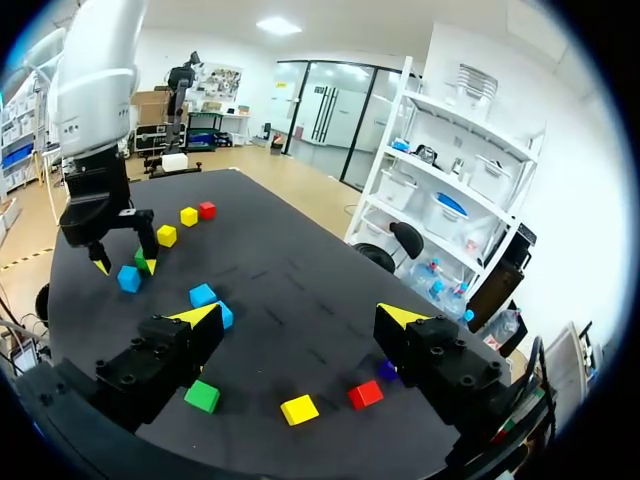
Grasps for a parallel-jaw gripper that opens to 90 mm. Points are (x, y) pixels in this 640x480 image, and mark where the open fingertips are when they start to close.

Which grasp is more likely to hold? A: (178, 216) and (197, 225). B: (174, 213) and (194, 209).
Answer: A

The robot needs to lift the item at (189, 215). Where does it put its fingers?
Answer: [[176, 220], [201, 219]]

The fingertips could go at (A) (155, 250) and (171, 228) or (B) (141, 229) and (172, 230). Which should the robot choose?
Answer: A

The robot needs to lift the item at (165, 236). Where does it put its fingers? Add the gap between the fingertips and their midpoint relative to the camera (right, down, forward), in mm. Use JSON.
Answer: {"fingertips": [[152, 236], [186, 237]], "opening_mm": 78, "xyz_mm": [-282, 8, 369]}

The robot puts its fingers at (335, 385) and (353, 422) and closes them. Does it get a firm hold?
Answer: No

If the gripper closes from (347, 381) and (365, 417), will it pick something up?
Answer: Yes

